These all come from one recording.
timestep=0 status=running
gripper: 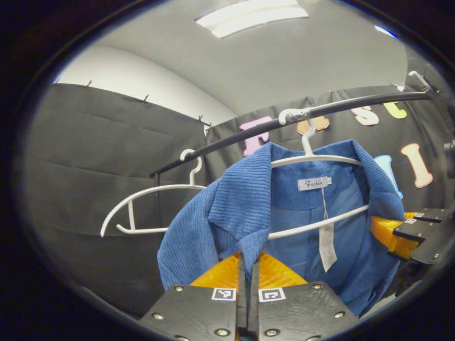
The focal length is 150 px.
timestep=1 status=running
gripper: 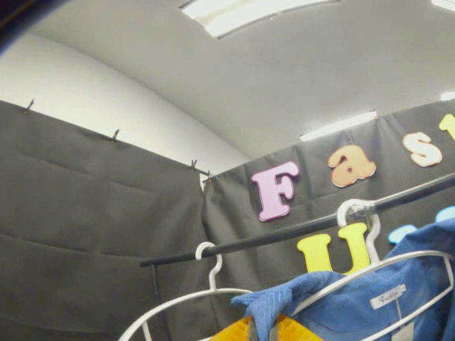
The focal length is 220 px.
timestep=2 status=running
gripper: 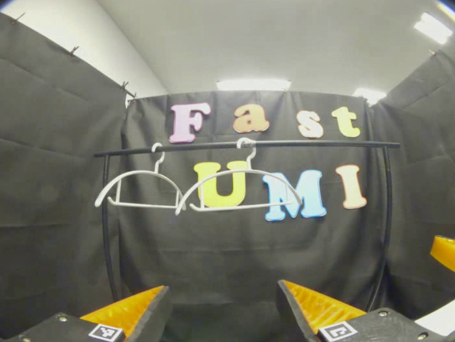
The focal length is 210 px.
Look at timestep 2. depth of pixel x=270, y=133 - 126.0 cm
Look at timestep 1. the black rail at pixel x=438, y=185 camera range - 16.5 cm
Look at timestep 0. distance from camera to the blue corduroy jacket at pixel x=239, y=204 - 13.8 cm
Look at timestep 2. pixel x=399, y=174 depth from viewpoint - 92.0 cm
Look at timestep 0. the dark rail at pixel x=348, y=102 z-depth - 15.1 cm
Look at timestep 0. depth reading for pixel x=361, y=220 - 14.7 cm
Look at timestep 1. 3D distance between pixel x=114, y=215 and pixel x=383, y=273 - 99.6 cm
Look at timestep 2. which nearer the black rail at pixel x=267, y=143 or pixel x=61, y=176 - the black rail at pixel x=267, y=143
